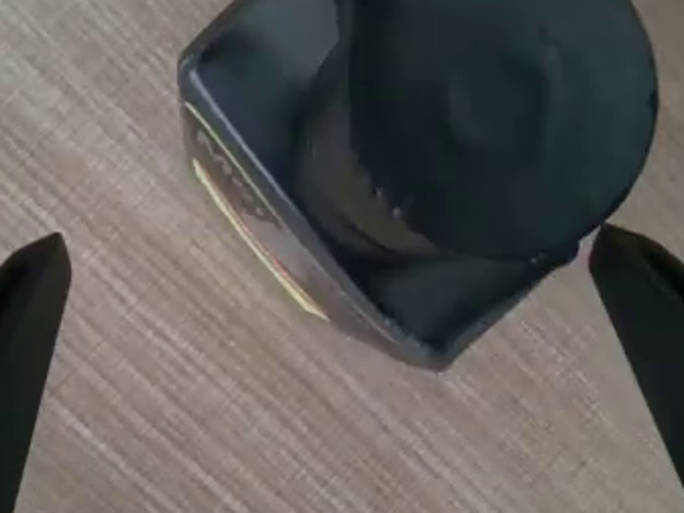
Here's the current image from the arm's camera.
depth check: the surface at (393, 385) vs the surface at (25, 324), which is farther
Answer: the surface at (393, 385)
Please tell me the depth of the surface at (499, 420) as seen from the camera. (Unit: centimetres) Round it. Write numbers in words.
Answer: twenty-two centimetres
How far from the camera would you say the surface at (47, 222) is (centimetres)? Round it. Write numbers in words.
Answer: eighteen centimetres
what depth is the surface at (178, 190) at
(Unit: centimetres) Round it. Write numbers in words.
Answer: nineteen centimetres
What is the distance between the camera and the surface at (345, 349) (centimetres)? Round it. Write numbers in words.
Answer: twenty centimetres
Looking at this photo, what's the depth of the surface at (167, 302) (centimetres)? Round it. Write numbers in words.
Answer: nineteen centimetres
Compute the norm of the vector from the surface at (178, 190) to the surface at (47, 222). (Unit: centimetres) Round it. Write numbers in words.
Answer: four centimetres
